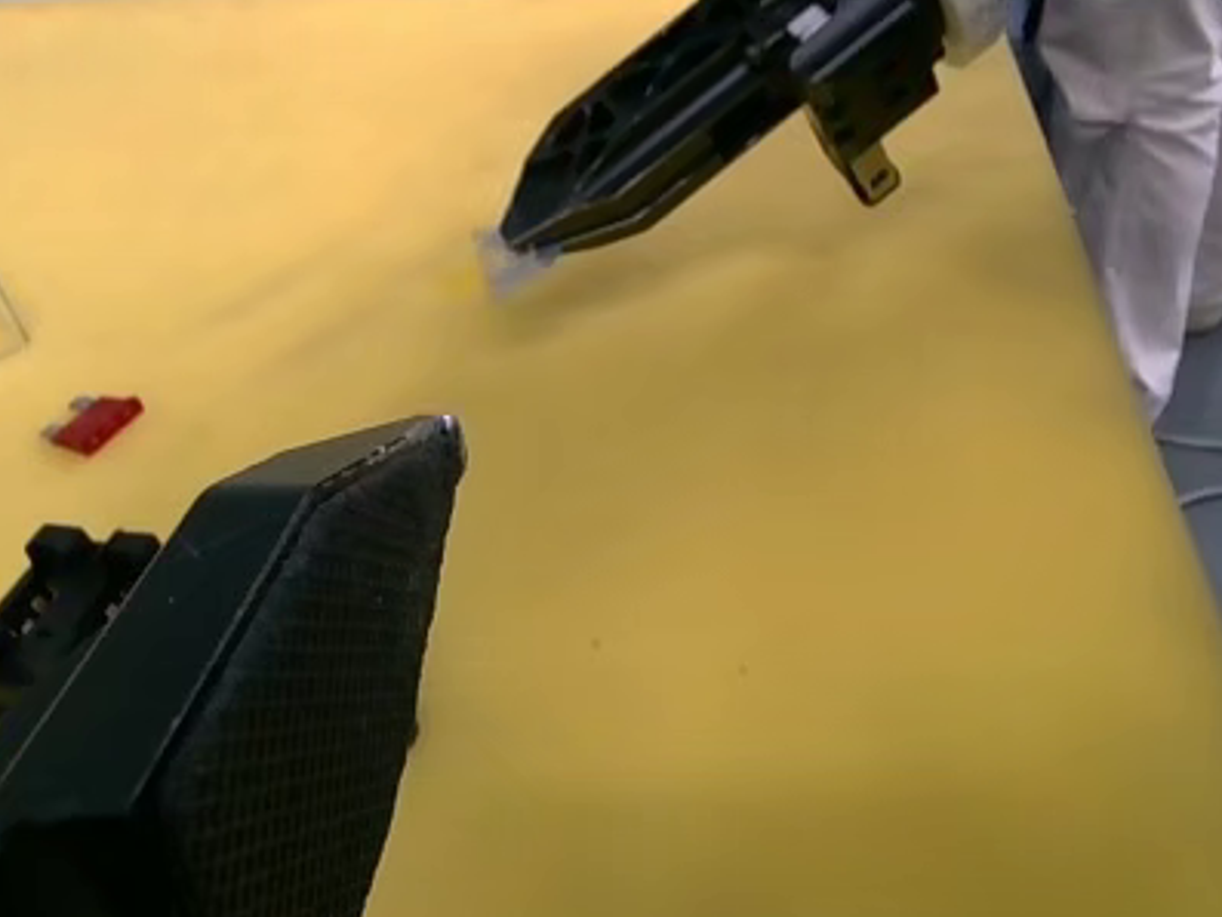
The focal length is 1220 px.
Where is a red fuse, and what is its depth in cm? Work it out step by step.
Position in the image: (93, 420)
Opposite edges: (62, 446), (118, 397)
Apparent size = √((118 − 62)² + (446 − 397)²) = 74 px
Actual size ≈ 1.7 cm
Depth = focal length × actual size ÷ apparent size = 1220 × 1.7 ÷ 74 = 28.0 cm
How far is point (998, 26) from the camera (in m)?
0.274
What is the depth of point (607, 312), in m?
0.314
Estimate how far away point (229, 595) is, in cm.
6.8
